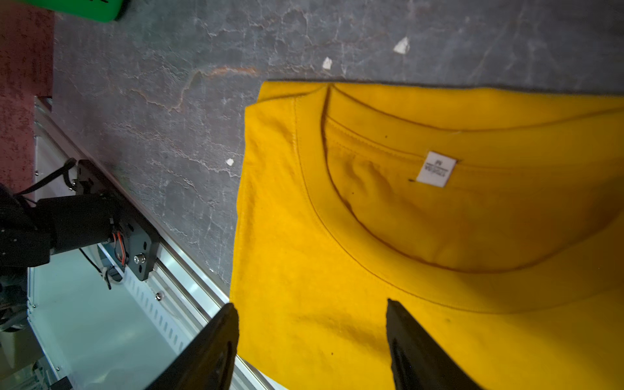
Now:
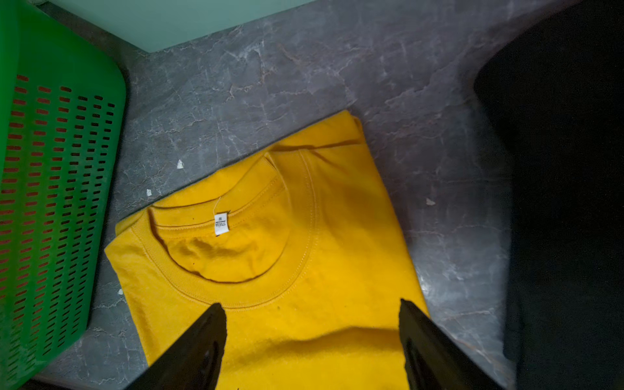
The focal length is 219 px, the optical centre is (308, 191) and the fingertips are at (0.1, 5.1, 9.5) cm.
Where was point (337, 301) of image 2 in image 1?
[555, 380]
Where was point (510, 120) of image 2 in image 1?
out of view
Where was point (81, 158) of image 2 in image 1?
out of view
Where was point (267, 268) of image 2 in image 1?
[466, 268]
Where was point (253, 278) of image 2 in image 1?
[427, 262]
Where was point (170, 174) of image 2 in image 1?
[376, 54]
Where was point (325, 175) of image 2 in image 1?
out of view
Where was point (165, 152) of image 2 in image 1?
[388, 15]
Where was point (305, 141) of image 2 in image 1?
out of view
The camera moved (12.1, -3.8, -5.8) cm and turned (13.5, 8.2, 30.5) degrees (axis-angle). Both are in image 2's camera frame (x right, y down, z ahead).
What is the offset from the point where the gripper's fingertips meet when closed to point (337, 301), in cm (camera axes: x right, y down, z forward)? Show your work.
Match in image 1: (555, 380)
Lens distortion: small
Without the rotation = (555, 380) rotated by (-13.5, -8.2, -30.5) degrees = (593, 284)
Shift in x = 593 - 337 = 256 px
Pixels from centre = 593 - 308 = 285 px
Depth = (focal length * move right - pixels from centre * move ahead) / shift = (219 * 12.1 - 285 * (-5.8)) / 256 = (2649.9 - (-1653)) / 256 = 4302.9 / 256 = 16.8 cm
Right of the camera: about 2.2 cm
Down from the camera: about 7.9 cm
Offset = (right, down, depth) - fingertips = (2.2, 7.9, 16.8) - (0.1, 5.1, 9.5) = (2.1, 2.8, 7.3) cm
Is that point where the fingertips would close? no
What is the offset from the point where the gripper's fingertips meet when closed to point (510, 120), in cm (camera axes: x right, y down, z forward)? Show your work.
Match in image 1: out of view, so can't triangulate
Depth: about 12.5 cm
Right of the camera: about 11.6 cm
Down from the camera: about -3.8 cm
Offset = (right, down, depth) - fingertips = (11.6, -3.8, 12.5) - (0.1, 5.1, 9.5) = (11.5, -8.9, 3.0) cm
Is that point where the fingertips would close? no
